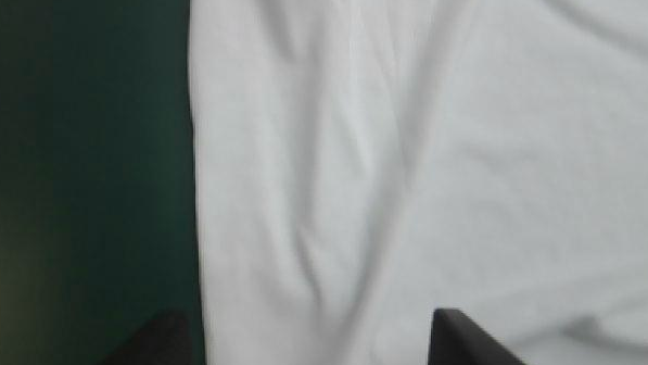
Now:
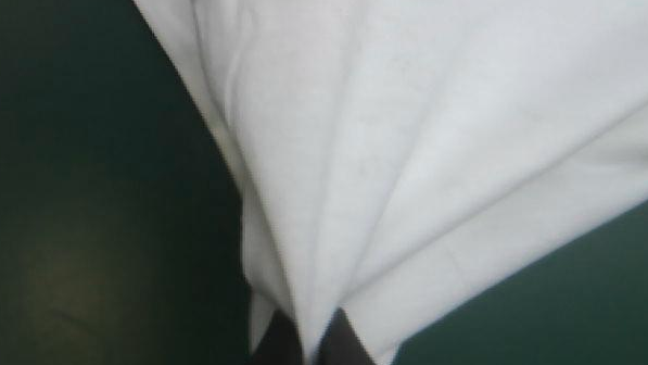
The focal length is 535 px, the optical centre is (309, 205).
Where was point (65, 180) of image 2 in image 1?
[73, 25]
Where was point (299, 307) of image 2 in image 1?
moved
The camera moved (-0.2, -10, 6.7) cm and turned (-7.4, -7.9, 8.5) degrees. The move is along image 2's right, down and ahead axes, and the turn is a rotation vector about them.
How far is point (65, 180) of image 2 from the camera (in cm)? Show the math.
Match in image 1: (73, 25)
Lens distortion: small
Without the rotation = (73, 25) rotated by (7.4, 7.9, -8.5) degrees = (119, -11)
Parallax in y = -11 − 180 = -191 px
Pixels from centre = -11 − 205 = -216 px
Depth = (focal length × move down − pixels from centre × move ahead) ÷ parallax = (535 × (-10) − (-216) × 6.7) ÷ (-191) = (-5350 − (-1447.2)) ÷ (-191) = -3902.8 ÷ (-191) = 20.4 cm
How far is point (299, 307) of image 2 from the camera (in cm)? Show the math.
Match in image 1: it moved, so can't triangulate
Depth by eye ≈ 11.4 cm
